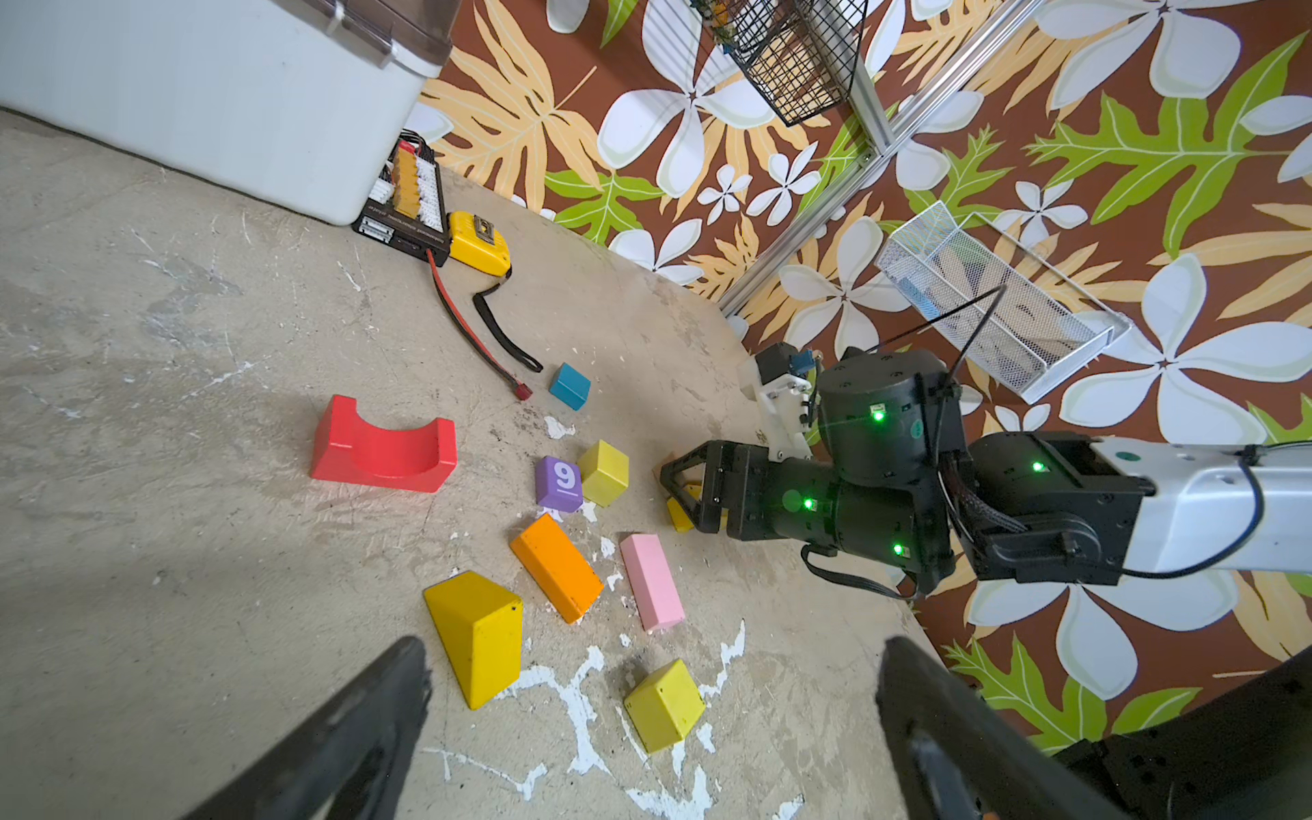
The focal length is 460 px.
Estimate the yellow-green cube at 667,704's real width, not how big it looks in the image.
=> I'd say 4.1 cm.
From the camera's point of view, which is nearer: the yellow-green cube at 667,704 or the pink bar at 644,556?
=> Looks like the yellow-green cube.
